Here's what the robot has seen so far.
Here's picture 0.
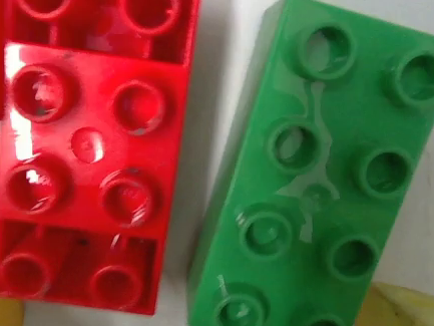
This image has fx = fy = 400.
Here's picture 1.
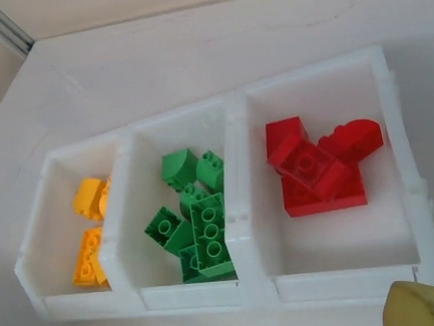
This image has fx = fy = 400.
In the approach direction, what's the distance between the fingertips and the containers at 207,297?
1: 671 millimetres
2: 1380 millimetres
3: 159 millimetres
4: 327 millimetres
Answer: 3: 159 millimetres
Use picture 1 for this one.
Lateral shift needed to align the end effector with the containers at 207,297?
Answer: right by 15 millimetres
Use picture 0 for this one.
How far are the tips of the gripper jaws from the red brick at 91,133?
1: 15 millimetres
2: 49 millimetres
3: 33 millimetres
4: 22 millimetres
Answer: 2: 49 millimetres
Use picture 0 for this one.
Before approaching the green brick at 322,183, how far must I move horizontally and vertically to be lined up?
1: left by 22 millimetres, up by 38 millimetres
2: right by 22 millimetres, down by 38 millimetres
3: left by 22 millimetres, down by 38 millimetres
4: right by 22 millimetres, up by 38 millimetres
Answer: 4: right by 22 millimetres, up by 38 millimetres
